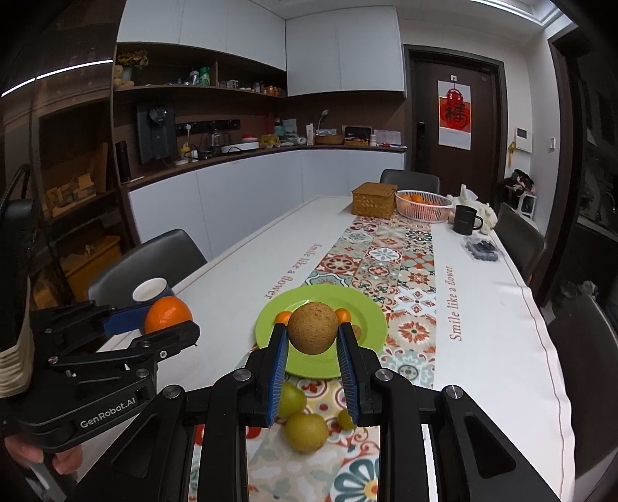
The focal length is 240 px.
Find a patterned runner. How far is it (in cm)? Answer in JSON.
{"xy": [386, 255], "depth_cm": 62.6}
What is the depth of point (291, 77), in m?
1.615
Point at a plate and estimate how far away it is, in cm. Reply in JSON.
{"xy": [367, 309], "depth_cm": 41.5}
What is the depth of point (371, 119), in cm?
181.6
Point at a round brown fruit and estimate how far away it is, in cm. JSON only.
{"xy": [313, 327], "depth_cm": 10.8}
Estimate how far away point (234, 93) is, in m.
1.393
